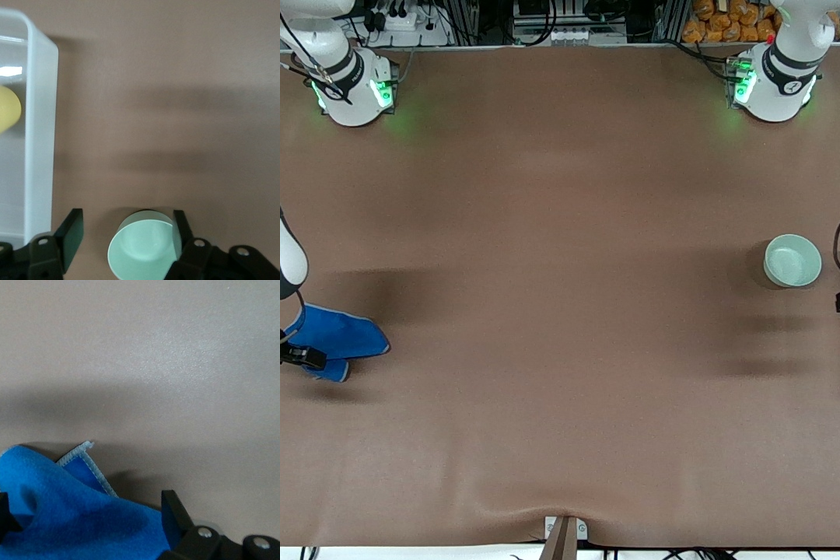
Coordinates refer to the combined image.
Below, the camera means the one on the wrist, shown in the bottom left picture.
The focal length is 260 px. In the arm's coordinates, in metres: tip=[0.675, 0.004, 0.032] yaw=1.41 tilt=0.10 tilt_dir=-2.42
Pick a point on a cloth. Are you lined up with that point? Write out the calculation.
Cloth: at (76, 512)
Where the gripper would land: (86, 494)
Error right in the image ≈ -0.005 m
Error up in the image ≈ -0.008 m
Image right, in the arm's axes = (cos(yaw), sin(yaw)) = (cos(1.41), sin(1.41)) = (0.160, 0.987)
Image up, in the arm's axes = (-sin(yaw), cos(yaw)) = (-0.987, 0.160)
Move = error right * image right + error up * image up = -0.005 * (0.160, 0.987) + (-0.008) * (-0.987, 0.160) = (0.007, -0.006) m
New position = tip + move = (0.675, 0.004) + (0.007, -0.006) = (0.682, -0.002) m
Length of the move = sqrt(0.007^2 + (-0.006)^2) = 0.009 m
Lined up (within 0.02 m)? 0.009 < 0.02, so yes
